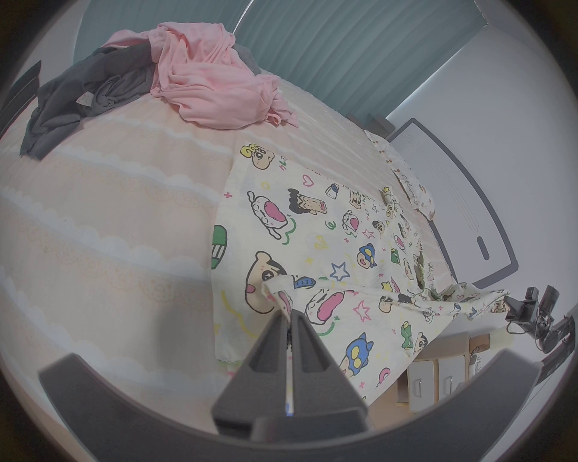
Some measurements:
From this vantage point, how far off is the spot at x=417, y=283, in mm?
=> 288mm
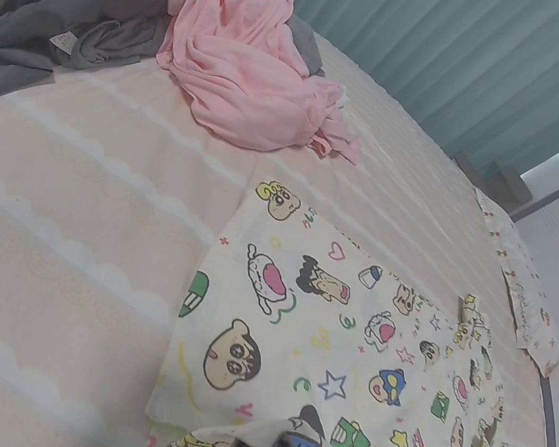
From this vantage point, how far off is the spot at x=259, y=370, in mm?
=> 170mm
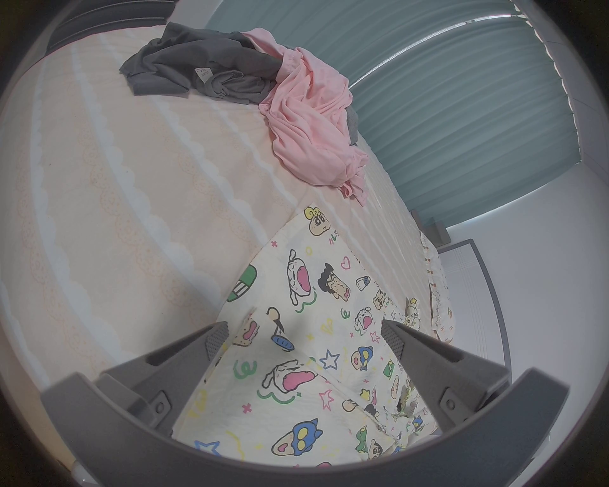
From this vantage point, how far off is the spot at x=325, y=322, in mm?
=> 182mm
